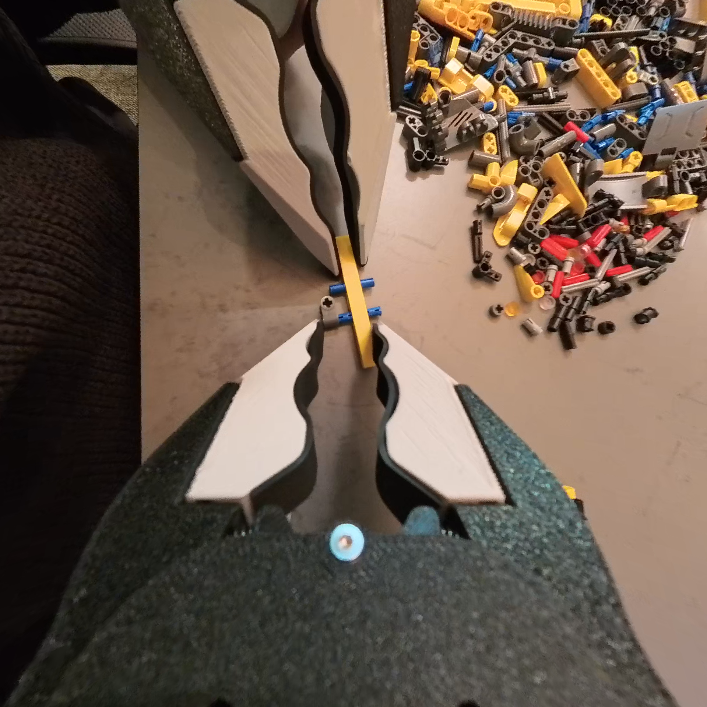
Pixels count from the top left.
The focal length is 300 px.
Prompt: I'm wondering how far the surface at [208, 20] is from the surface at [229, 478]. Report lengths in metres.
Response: About 0.132 metres apart.

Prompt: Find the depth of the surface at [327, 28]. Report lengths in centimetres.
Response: Approximately 9.9 centimetres.

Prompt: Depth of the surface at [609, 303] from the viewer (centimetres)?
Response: About 17.6 centimetres.

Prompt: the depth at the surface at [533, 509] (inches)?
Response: The camera is 2.4 inches from the surface at [533, 509].

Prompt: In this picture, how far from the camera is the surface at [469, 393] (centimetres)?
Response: Depth: 9.1 centimetres.

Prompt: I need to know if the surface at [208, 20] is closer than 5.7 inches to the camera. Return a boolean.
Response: true

